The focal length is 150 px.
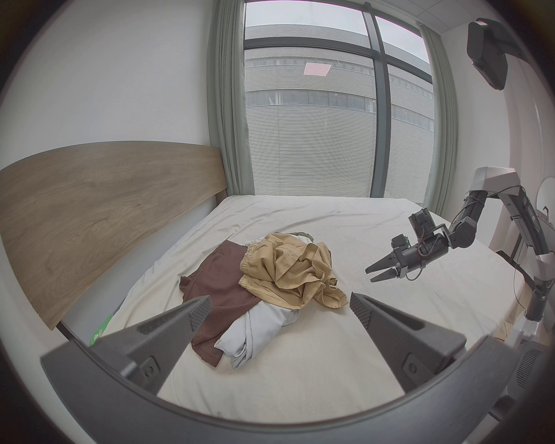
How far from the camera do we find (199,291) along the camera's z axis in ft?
1.072

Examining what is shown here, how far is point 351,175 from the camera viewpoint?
1461 mm

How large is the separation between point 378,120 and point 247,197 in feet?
5.221

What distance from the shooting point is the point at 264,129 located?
1310 millimetres

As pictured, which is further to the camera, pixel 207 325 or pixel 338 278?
pixel 338 278

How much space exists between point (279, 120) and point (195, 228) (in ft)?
4.045

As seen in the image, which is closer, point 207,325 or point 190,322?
point 190,322

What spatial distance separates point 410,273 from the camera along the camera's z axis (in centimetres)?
41.7

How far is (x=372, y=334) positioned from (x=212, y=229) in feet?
2.620

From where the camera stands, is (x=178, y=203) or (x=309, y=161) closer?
(x=178, y=203)

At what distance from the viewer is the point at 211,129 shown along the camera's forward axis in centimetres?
116.5

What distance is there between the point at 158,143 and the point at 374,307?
2.877 feet

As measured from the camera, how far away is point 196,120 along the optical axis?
3.034 ft

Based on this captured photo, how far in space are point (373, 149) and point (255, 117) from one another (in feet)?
4.179

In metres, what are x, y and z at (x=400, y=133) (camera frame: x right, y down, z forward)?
(1.320, -0.953, 1.158)

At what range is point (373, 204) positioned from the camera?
45.27 inches

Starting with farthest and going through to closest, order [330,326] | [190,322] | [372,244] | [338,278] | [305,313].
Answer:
[372,244] → [338,278] → [305,313] → [330,326] → [190,322]

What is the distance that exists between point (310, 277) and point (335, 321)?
131 millimetres

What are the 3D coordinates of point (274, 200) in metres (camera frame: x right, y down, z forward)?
(-0.021, -0.181, 1.245)

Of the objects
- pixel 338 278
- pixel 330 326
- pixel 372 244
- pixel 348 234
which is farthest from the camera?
pixel 348 234

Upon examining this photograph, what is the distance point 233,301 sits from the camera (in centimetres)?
31.6

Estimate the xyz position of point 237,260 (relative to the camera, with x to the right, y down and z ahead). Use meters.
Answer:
(-0.129, 0.122, 0.462)

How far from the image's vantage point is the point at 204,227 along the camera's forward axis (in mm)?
764
